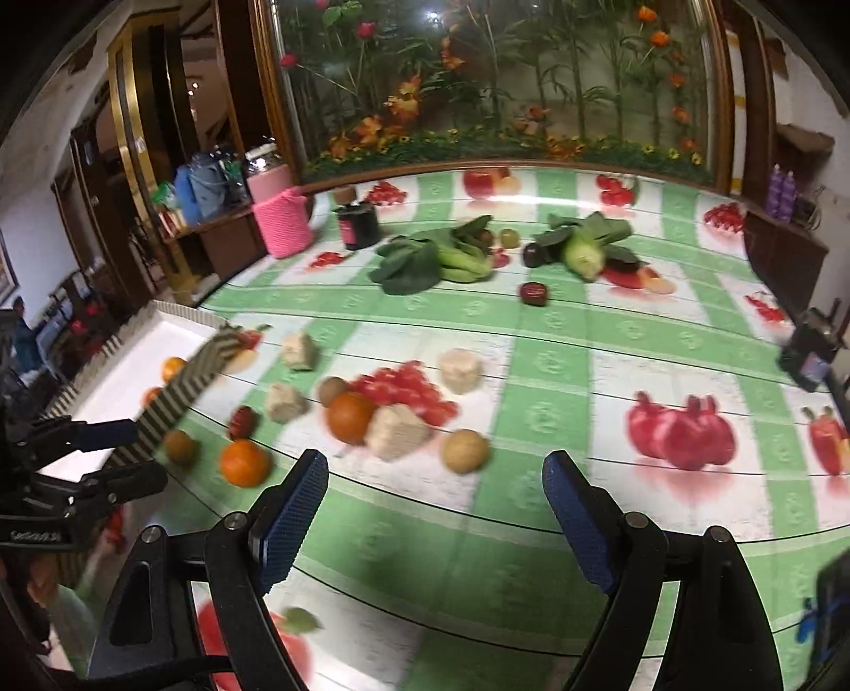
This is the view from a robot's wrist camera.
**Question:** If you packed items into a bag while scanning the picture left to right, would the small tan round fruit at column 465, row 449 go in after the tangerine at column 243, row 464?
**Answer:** yes

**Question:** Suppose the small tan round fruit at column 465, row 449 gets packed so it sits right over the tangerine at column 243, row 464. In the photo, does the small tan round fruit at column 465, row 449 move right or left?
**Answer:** left

